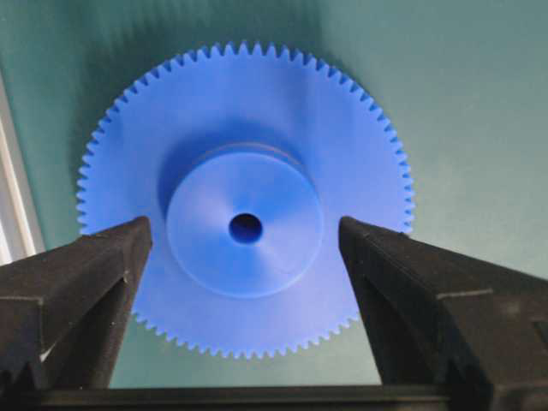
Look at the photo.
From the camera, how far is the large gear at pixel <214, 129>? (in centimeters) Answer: 20.5
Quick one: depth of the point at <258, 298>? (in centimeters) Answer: 22.7
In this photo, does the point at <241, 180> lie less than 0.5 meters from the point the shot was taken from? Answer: yes
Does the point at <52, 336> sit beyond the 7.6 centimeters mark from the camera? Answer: yes
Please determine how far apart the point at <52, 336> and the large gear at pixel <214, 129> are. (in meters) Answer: 0.120
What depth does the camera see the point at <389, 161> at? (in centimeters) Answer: 21.2
